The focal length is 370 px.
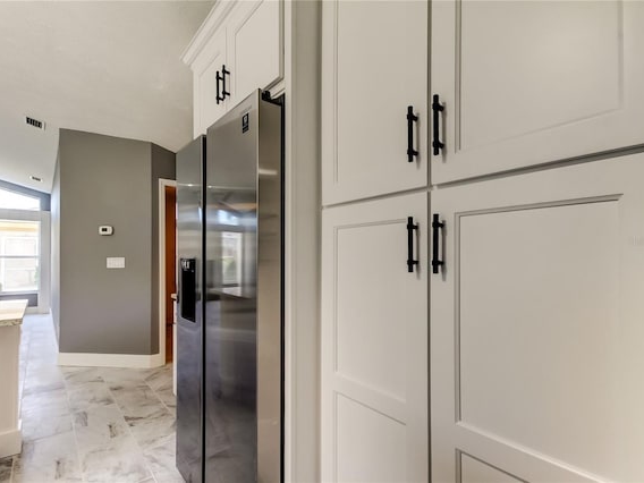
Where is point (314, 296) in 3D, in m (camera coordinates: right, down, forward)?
(-0.03, 0.19, 1.30)

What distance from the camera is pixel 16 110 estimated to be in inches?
143

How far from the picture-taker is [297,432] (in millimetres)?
1237

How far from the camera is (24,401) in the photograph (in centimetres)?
298

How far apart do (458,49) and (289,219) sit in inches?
26.2

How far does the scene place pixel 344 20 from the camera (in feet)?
3.96

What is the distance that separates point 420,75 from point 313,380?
3.30 feet

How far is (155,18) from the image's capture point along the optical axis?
6.99 ft

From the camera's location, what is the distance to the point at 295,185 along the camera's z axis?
1.25 m

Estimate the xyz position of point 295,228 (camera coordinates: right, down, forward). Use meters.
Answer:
(-0.09, -0.04, 1.24)

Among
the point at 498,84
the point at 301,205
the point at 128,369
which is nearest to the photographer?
the point at 498,84

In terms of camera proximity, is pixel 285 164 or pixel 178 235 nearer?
pixel 285 164

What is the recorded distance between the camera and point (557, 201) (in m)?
0.71

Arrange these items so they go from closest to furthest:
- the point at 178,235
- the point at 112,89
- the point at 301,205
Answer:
the point at 301,205 → the point at 178,235 → the point at 112,89

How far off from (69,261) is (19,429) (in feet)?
7.14

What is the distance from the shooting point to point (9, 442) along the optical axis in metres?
2.19

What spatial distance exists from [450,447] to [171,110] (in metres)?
3.42

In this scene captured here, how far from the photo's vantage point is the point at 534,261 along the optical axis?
29.3 inches

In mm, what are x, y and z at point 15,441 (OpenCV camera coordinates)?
(-1891, 1232, 2214)

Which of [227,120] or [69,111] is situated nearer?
[227,120]

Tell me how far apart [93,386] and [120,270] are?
48.6 inches

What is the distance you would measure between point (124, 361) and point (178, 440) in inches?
100

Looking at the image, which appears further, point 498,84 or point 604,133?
point 498,84
